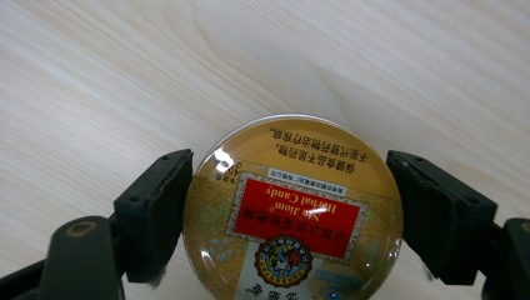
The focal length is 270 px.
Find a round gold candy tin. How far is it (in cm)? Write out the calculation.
Location: (293, 216)
Edge pixels: (185, 207), (400, 207)
Size in the image = 400 - 185 = 215 px
Actual size ≈ 6.0 cm
Distance from the camera = focal length · actual size / size in the image = 270 · 6.0 / 215 = 7.5 cm
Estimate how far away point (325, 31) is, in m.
0.136
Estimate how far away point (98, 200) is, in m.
0.136
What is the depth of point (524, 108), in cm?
14.3
